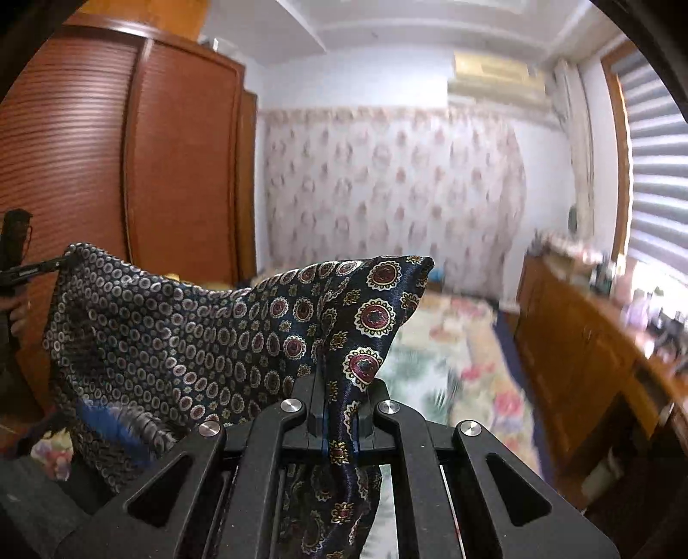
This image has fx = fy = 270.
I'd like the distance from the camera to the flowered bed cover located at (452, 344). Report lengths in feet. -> 3.5 feet
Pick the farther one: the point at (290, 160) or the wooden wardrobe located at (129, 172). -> The point at (290, 160)
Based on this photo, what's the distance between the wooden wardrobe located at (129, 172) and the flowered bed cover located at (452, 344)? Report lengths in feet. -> 5.1 feet
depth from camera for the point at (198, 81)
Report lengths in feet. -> 3.0 feet
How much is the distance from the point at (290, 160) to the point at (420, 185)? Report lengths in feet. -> 3.9 feet
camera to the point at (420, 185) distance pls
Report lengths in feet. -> 6.5 feet
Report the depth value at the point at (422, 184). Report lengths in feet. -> 6.5 feet
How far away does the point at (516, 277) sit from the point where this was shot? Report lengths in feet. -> 6.3 feet
